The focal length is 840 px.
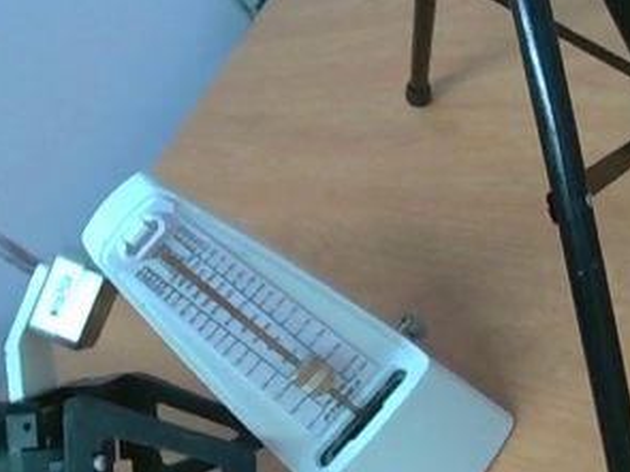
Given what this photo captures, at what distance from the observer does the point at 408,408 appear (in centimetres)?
36.1

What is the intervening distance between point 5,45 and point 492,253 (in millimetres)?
544

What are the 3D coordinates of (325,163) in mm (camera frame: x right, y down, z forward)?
(9, -53, 645)

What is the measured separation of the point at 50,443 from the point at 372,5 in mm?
522

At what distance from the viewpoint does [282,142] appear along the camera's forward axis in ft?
2.32

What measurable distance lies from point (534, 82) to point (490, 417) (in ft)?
0.55

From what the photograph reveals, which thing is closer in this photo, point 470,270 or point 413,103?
point 470,270

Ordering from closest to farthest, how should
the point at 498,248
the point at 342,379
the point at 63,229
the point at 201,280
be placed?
the point at 201,280
the point at 342,379
the point at 498,248
the point at 63,229

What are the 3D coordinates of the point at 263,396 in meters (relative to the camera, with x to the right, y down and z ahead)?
(-0.021, 0.067, 0.350)

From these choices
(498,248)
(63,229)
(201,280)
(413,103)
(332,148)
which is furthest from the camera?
(63,229)

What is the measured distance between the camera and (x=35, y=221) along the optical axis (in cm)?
83.7

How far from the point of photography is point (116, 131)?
886 mm

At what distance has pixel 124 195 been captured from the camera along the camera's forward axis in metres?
0.33

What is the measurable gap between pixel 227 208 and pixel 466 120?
223mm

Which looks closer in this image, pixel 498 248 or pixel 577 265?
pixel 577 265

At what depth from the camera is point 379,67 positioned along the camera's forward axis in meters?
0.68

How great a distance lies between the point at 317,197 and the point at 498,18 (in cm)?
18.3

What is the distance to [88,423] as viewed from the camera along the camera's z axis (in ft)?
1.08

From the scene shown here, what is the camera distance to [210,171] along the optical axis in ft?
2.48

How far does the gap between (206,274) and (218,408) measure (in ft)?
0.43

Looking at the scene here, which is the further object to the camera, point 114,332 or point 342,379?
point 114,332

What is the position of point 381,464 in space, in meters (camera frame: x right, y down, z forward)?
(0.029, 0.101, 0.362)

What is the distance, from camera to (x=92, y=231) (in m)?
0.33
